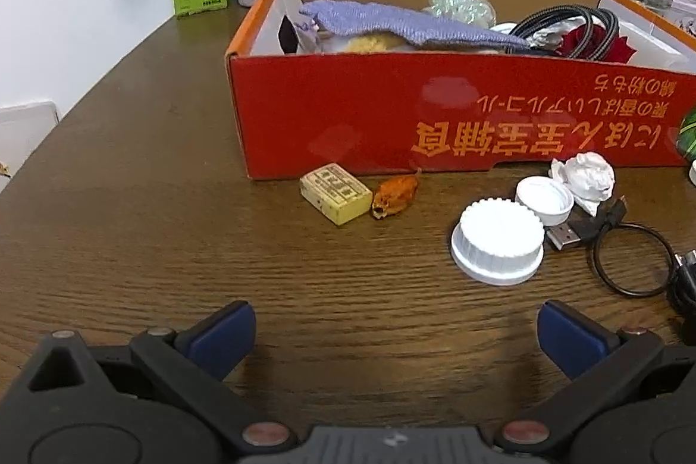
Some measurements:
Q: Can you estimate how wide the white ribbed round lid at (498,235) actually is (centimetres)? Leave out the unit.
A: 4.0
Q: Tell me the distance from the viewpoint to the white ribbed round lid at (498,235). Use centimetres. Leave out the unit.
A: 18.4
